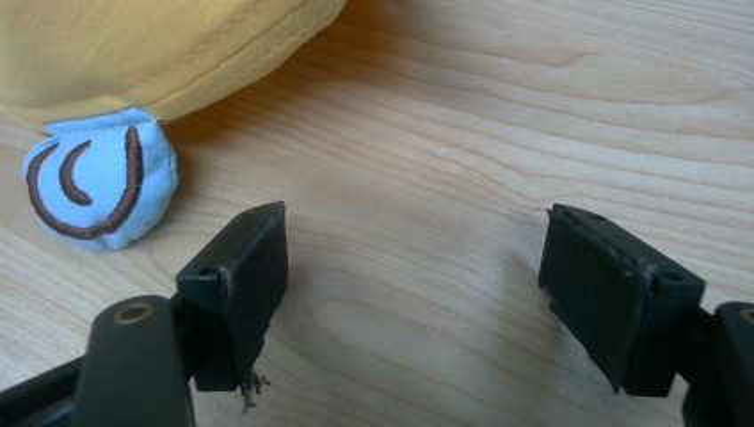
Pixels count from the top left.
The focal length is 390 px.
For the blue ear, the width is 0.04 m.
Measured from the camera, the blue ear is 0.10 m away.
